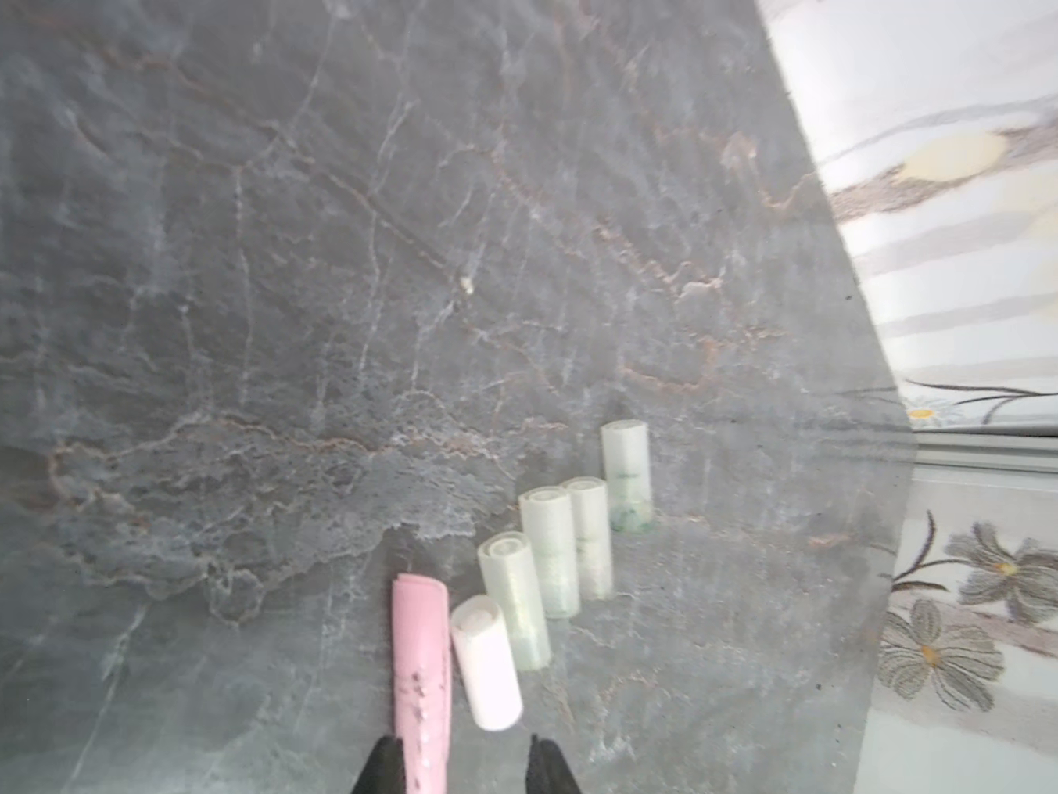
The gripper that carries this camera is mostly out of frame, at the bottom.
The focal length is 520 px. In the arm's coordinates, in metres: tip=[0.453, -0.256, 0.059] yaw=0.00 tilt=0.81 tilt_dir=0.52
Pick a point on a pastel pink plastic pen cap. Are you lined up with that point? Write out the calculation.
Pastel pink plastic pen cap: pixel (419, 594)
Where the gripper would land if lowered vertically: (341, 674)
Error right in the picture ≈ 0.016 m
Error up in the picture ≈ 0.017 m
Picture right, in the arm's axes = (cos(yaw), sin(yaw)) = (cos(0.00), sin(0.00)) = (1.000, 0.000)
Picture up, in the arm's axes = (-sin(yaw), cos(yaw)) = (0.000, 1.000)
Move = error right × picture right + error up × picture up = 0.016 × (1.000, 0.000) + 0.017 × (0.000, 1.000) = (0.016, 0.017) m
New position = tip + move = (0.453, -0.256) + (0.016, 0.017) = (0.469, -0.239) m
Distance to move = √(0.016² + 0.017²) = 0.023 m
Lined up (within 0.02 m)? 0.023 ≥ 0.02, so no
